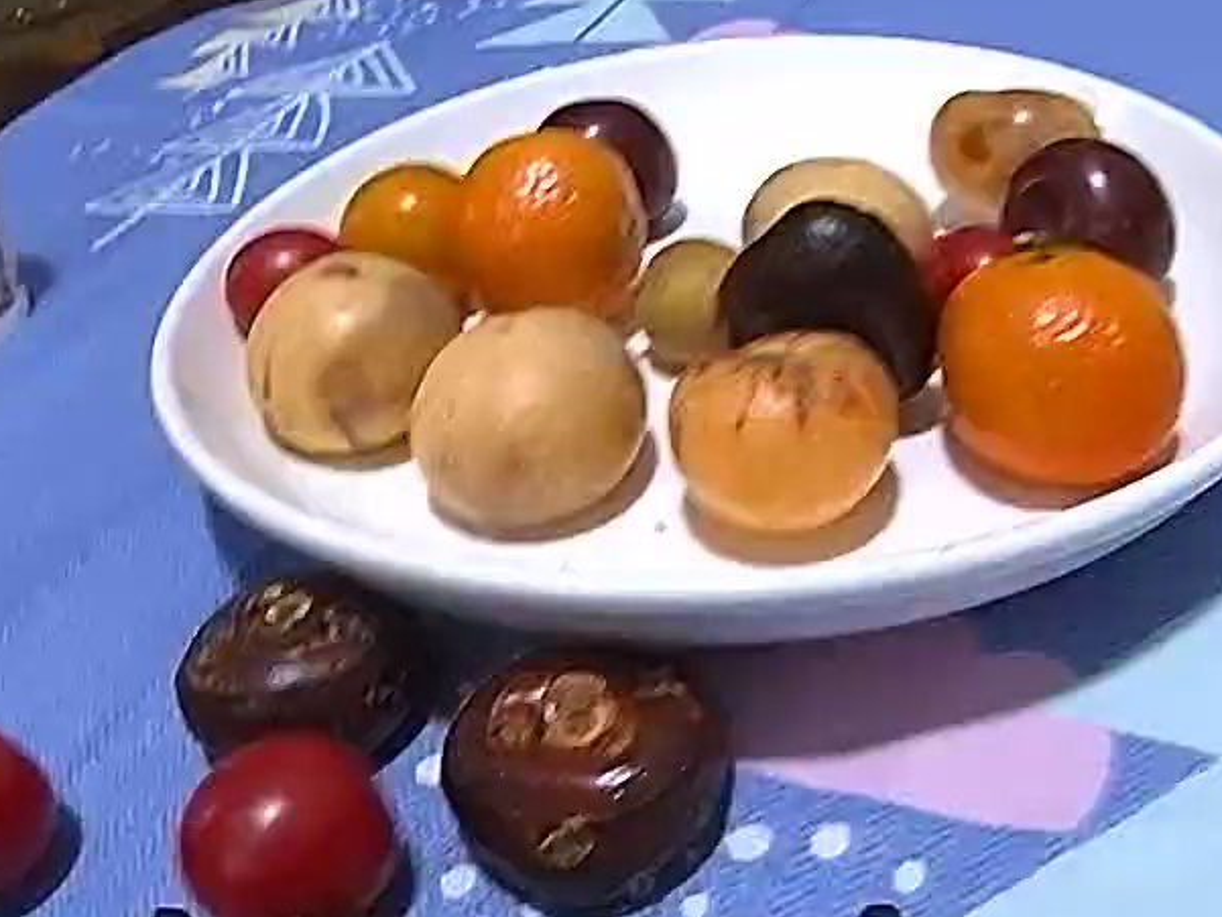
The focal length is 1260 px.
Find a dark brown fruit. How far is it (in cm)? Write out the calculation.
Location: (586, 765)
Endpoints: (444, 784), (728, 784)
Size in the image = 728 - 444 = 284 px
Actual size: about 4.1 cm
Depth = focal length * actual size / size in the image = 1260 * 4.1 / 284 = 18.2 cm
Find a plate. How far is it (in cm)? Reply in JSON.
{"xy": [745, 104], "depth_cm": 34.5}
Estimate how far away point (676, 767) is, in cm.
17.4
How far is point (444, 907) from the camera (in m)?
0.19
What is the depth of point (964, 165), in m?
0.27
